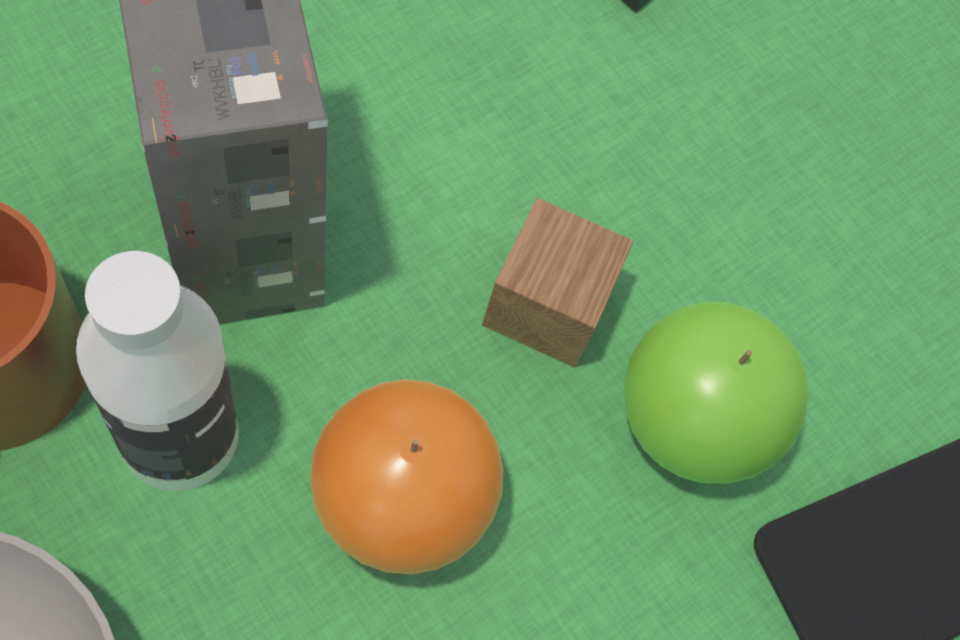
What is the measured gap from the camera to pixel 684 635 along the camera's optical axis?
526mm

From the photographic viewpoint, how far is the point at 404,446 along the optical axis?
46.9cm

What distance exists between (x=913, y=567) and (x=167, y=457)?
326 millimetres

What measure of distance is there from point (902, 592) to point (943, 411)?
0.096 m

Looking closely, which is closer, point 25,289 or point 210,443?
point 210,443

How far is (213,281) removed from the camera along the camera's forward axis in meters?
0.514

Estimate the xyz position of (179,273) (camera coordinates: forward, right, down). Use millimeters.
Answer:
(500, -123, -19)

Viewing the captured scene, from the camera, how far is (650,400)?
510 mm

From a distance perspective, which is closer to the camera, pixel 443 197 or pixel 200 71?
pixel 200 71

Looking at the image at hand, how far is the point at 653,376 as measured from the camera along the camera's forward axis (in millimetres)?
509

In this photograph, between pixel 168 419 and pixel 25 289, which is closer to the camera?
pixel 168 419

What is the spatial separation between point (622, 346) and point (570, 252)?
2.48 inches

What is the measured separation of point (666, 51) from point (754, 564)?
0.273 metres

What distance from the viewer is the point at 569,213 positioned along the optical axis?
547mm

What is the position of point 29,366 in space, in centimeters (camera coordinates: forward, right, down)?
(47.0, -17.3, 1.8)

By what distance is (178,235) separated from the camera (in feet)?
1.545

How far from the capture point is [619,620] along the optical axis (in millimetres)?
525
